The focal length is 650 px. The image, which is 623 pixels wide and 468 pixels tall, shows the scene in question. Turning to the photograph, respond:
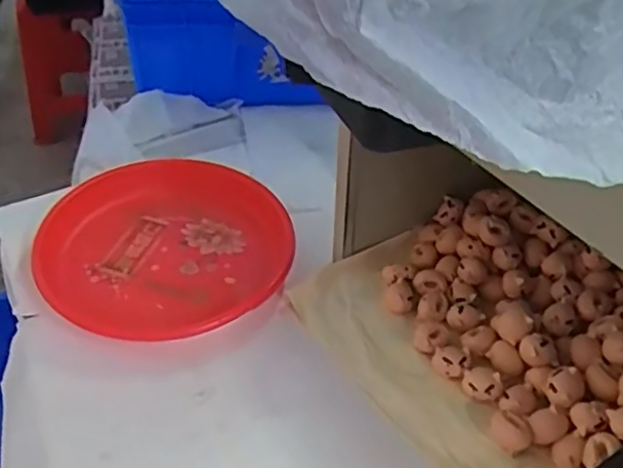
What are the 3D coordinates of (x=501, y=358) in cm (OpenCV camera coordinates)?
(15.3, 10.0, 52.1)

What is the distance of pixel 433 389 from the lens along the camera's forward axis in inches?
20.08

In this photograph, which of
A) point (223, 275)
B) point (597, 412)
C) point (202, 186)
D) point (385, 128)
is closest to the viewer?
point (385, 128)

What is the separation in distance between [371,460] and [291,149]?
0.42 meters

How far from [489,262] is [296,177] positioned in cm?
30.1

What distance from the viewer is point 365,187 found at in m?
0.58

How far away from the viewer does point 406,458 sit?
1.553 feet

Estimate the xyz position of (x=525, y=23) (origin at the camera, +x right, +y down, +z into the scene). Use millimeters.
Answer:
(75, -74, 227)

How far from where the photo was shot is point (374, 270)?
60.8 cm

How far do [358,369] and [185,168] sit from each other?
0.31 meters

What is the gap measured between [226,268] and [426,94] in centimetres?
42.1

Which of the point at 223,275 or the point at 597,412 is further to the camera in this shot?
the point at 223,275

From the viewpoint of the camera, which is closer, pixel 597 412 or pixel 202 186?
pixel 597 412

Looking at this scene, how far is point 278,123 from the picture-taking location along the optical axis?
81.6 cm

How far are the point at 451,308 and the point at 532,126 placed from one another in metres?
0.32

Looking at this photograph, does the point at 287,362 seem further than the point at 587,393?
Yes

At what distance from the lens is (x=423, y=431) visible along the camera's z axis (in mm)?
488

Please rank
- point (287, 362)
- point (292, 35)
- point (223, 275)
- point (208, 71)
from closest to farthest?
1. point (292, 35)
2. point (287, 362)
3. point (223, 275)
4. point (208, 71)

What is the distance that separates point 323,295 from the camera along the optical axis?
58.2 centimetres

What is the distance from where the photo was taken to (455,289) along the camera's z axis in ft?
1.89

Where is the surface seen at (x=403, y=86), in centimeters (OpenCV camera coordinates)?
(3.1, -4.9, 21.7)

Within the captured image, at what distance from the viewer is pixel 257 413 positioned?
49.6 centimetres
